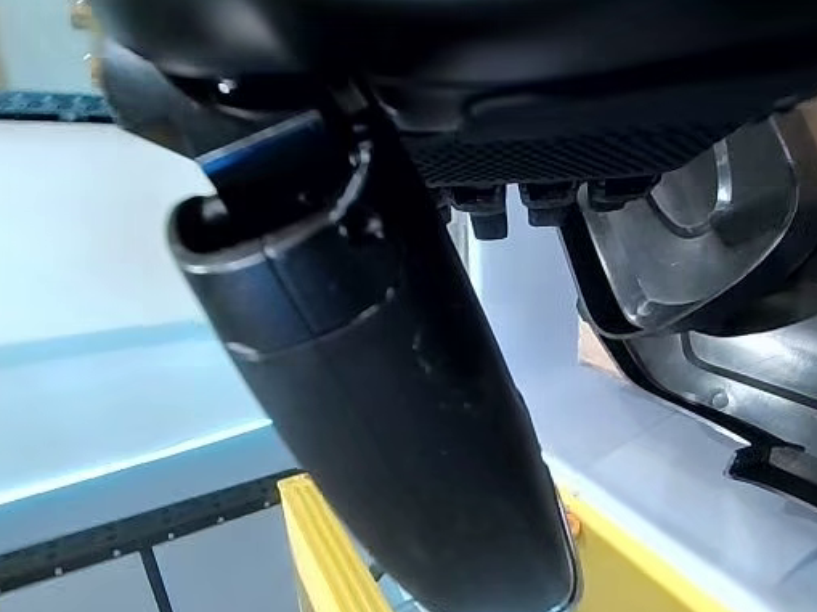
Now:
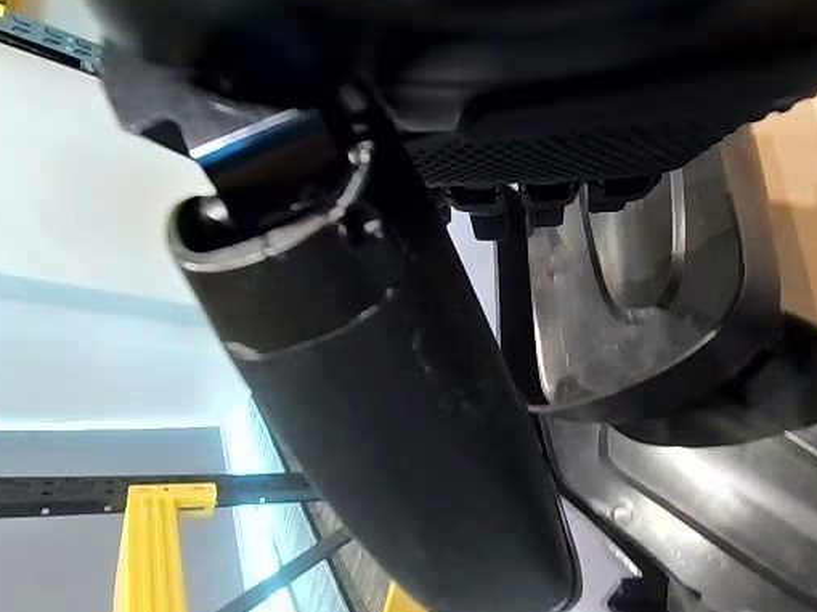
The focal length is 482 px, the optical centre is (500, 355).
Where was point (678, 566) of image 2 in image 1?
[778, 430]
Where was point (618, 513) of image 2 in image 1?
[715, 399]
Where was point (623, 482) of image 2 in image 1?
[713, 374]
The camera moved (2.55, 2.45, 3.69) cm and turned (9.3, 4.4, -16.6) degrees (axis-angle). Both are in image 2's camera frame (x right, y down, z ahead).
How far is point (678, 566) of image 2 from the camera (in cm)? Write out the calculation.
Same point in image 1: (778, 430)
Lens distortion: small
Corrected for the turn = (778, 430) rotated by (-9.3, -4.4, 16.6) degrees = (700, 581)
Shift in x = 700 − 678 = 22 px
Pixels from centre = 700 − 500 = 200 px
Depth = (focal length × move right − pixels from centre × move ahead) ÷ shift = (482 × 2.55 − 200 × 3.69) ÷ 22 = (1229.1 − 738) ÷ 22 = 491.1 ÷ 22 = 22.3 cm
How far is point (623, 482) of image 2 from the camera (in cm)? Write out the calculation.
Same point in image 1: (713, 374)
Lens distortion: small
Corrected for the turn = (713, 374) rotated by (-9.3, -4.4, 16.6) degrees = (651, 506)
Shift in x = 651 − 623 = 28 px
Pixels from centre = 651 − 500 = 151 px
Depth = (focal length × move right − pixels from centre × move ahead) ÷ shift = (482 × 2.55 − 151 × 3.69) ÷ 28 = (1229.1 − 557.19) ÷ 28 = 671.91 ÷ 28 = 24.0 cm
